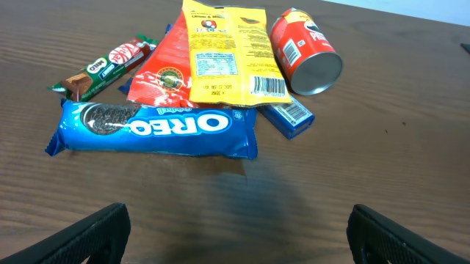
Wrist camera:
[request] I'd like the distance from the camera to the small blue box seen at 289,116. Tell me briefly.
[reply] It's about 26.5 cm away.
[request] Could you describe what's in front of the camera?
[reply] A group of packaged goods sits on a dark wooden table, including packets in yellow, red and blue, a small blue box and a red can lying on its side. Two dark gripper fingers reach in from the bottom corners, and the near part of the table is empty.
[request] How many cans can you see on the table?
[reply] Just one
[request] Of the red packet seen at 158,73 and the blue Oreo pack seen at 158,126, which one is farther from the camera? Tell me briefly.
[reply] That would be the red packet.
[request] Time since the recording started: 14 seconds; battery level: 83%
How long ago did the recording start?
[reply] 14 seconds ago
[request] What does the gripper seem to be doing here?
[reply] It seems to be getting ready to pick up one of the packaged items, though it isn't holding anything yet.
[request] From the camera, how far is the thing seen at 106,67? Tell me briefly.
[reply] Somewhere near 27.4 cm.
